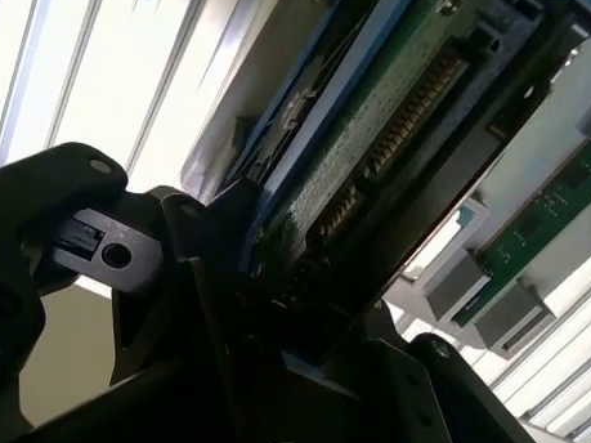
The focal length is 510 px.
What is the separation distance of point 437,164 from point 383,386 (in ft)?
0.136

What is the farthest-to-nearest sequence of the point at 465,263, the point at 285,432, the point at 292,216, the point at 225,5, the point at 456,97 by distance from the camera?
the point at 465,263
the point at 225,5
the point at 292,216
the point at 456,97
the point at 285,432

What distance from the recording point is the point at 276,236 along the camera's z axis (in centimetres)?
11.7

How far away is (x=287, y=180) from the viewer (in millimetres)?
124

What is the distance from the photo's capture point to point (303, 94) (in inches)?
6.20

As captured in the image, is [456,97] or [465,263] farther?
[465,263]

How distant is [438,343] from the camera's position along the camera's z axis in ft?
0.392

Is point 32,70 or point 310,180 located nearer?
point 310,180

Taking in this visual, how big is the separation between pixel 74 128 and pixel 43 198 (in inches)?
6.77

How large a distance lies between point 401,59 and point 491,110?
2.2 centimetres

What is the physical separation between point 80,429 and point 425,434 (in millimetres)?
53

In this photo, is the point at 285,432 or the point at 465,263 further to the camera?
the point at 465,263

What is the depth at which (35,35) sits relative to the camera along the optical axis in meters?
0.221

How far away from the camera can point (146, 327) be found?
95mm

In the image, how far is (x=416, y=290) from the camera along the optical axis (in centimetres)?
27.8

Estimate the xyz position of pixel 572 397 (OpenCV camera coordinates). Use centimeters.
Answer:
(17.7, 11.3, 33.7)

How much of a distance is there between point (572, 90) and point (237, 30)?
0.149 m

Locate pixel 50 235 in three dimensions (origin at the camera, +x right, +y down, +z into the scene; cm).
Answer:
(-4.5, 0.2, 9.1)

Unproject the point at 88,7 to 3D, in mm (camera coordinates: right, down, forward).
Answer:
(-90, -93, 216)

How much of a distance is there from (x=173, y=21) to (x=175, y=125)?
1.85 inches

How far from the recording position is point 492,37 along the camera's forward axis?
0.090 m

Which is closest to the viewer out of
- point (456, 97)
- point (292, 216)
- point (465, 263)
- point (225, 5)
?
point (456, 97)

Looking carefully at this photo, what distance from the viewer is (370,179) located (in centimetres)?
9.9
